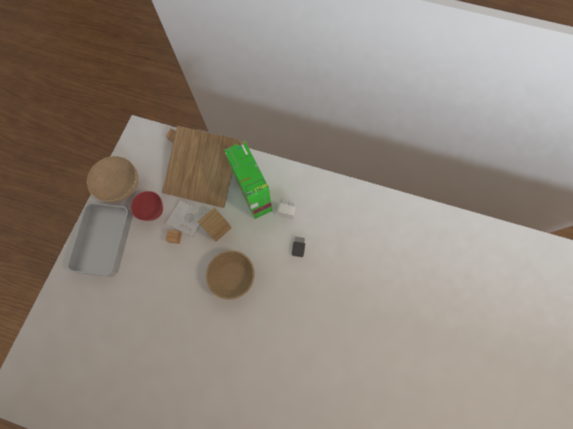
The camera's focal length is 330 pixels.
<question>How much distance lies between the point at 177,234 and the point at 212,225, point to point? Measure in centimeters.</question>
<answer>9.3</answer>
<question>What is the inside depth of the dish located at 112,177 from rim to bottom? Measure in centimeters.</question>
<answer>3.9</answer>
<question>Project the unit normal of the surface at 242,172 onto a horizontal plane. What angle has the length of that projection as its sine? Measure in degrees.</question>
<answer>0</answer>
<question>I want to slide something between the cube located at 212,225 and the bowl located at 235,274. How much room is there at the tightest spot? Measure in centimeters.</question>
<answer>4.1</answer>
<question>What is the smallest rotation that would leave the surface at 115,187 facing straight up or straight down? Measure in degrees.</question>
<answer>0</answer>
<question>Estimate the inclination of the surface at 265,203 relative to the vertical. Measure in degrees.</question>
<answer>0</answer>
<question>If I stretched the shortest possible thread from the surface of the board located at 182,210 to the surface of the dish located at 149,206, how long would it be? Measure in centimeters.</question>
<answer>2.2</answer>
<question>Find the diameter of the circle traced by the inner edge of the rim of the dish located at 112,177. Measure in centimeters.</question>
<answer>11.7</answer>
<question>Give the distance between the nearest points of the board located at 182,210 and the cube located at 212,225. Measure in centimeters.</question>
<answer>0.7</answer>
